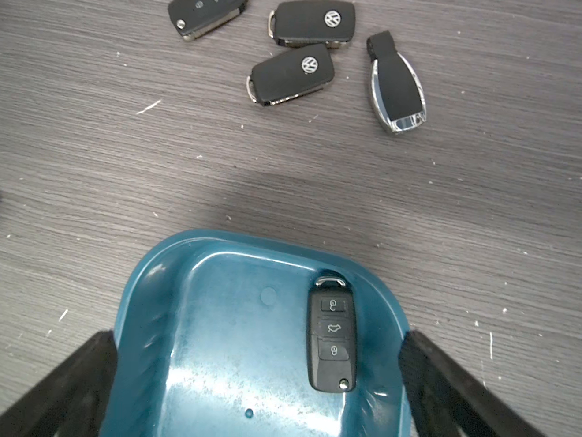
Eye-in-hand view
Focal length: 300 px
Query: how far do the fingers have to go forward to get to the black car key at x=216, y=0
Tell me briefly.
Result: 8.5 inches more.
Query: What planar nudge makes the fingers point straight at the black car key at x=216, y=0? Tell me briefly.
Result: The move is 1.8 inches to the left and 3.9 inches up.
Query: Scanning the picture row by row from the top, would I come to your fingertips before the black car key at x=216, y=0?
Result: No.
